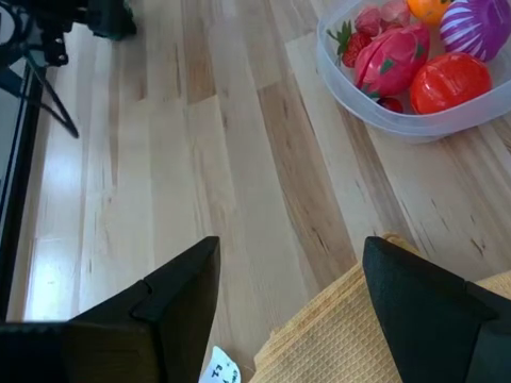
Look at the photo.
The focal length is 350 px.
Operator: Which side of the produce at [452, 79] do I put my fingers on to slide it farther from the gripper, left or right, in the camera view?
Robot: left
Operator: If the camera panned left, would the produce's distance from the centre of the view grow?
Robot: yes
